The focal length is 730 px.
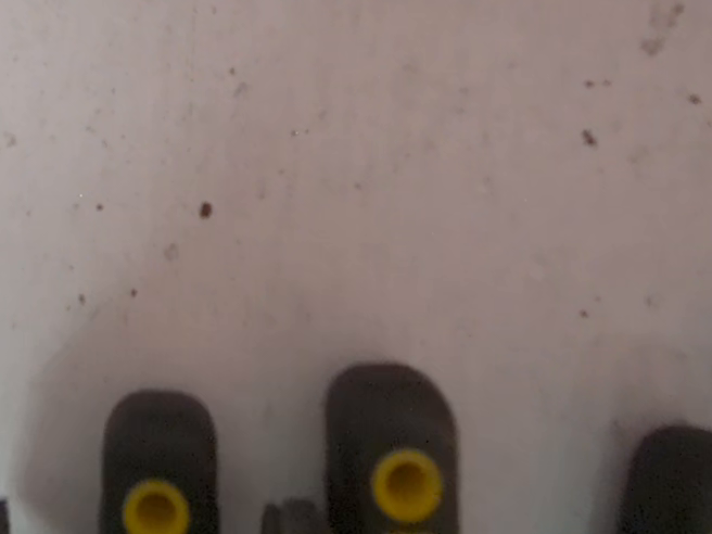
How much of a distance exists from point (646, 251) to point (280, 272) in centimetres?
5.1

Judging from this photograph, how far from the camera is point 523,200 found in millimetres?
113

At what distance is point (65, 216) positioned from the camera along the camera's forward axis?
0.323 feet

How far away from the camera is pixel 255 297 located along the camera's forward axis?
0.349 ft

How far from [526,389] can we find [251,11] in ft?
0.206

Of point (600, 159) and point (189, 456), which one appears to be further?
point (600, 159)

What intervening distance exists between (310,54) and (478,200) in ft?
0.100

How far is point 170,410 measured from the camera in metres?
0.096

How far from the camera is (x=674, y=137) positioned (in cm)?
11.7

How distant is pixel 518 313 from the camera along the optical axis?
11.5 centimetres

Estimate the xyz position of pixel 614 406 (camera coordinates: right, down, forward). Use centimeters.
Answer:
(3.3, 1.7, 12.0)

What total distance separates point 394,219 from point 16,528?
0.223ft

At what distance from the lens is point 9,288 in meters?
0.098

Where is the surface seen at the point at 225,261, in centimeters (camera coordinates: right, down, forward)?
(-1.9, -0.1, 10.5)

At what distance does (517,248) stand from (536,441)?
0.025 m

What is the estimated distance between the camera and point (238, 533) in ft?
0.361

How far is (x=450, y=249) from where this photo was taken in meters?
0.112

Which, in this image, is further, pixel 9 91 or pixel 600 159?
pixel 600 159

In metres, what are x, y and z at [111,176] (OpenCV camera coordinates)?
(-0.035, -0.012, 0.099)

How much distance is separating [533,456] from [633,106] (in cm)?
4.8
